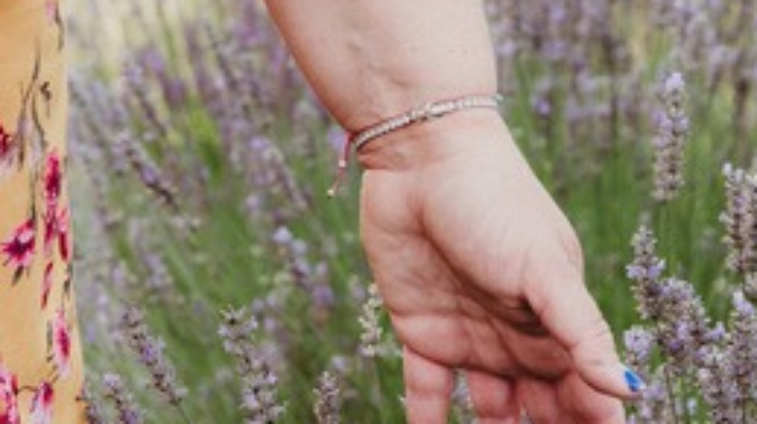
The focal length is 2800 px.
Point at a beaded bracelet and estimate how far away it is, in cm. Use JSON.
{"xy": [404, 121], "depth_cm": 99.8}
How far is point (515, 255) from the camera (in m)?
0.966
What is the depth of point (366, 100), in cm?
100.2
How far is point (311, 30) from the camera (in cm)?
101.4
